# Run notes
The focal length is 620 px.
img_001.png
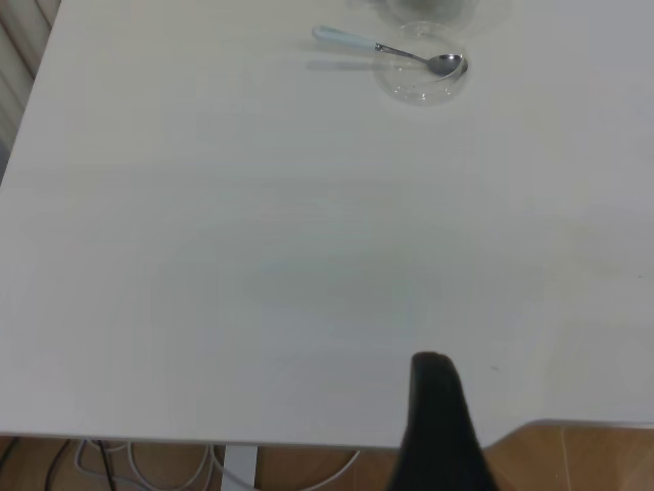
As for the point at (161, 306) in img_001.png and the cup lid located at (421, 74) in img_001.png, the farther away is the cup lid located at (421, 74) in img_001.png.
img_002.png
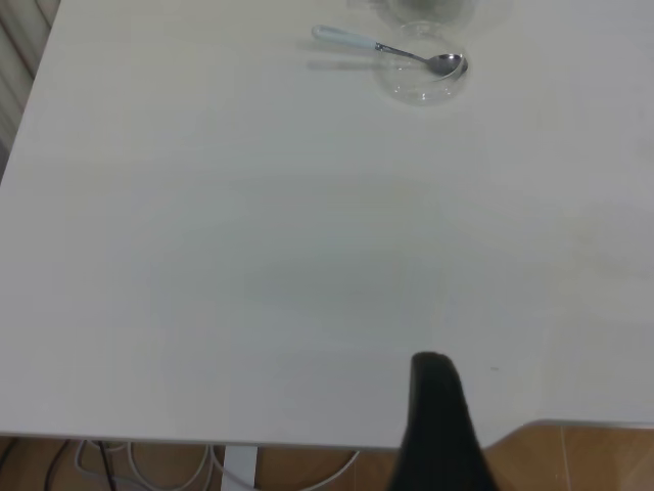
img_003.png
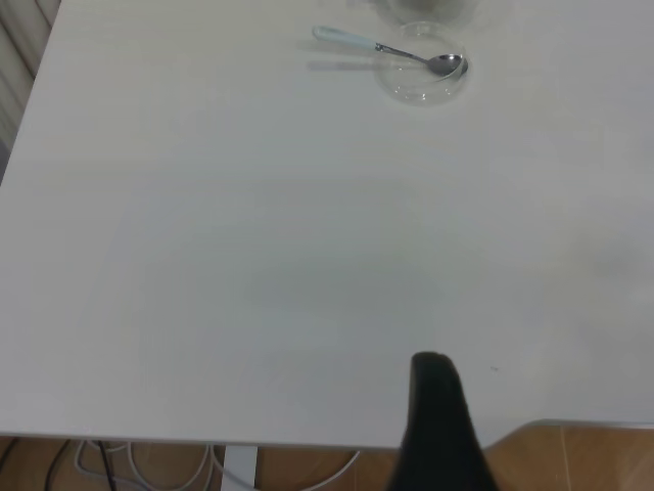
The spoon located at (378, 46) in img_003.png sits 61 cm from the camera.
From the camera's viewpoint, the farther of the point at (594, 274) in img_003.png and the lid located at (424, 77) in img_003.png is the lid located at (424, 77) in img_003.png.
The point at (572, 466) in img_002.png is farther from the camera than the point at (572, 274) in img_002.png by 78 cm.
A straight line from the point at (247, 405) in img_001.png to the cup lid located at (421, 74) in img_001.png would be 34 cm long.
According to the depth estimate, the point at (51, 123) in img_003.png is 57 cm from the camera.
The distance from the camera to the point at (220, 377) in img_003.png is 47 cm.
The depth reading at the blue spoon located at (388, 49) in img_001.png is 60 cm.
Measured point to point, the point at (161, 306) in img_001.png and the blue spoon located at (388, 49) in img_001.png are 32 cm apart.
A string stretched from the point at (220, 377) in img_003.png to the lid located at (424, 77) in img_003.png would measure 33 cm.
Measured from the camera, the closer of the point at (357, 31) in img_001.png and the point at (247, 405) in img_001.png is the point at (247, 405) in img_001.png.
